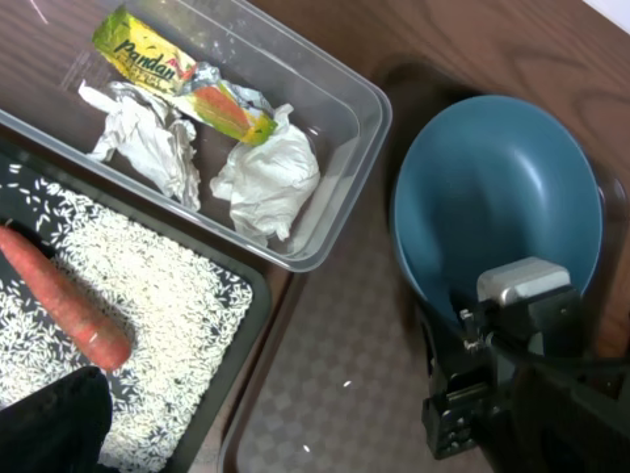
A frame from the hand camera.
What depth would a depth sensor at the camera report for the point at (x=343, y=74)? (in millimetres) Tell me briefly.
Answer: Depth: 275 mm.
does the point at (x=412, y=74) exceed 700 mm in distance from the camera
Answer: No.
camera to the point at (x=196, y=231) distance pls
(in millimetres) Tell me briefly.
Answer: Estimated at 332 mm.
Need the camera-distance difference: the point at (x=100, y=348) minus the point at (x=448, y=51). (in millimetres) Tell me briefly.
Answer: Approximately -119 mm.
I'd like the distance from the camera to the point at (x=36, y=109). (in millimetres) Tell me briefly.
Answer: Around 310 mm.
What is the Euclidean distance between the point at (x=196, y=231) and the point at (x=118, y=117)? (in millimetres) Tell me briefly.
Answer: Looks like 99 mm.
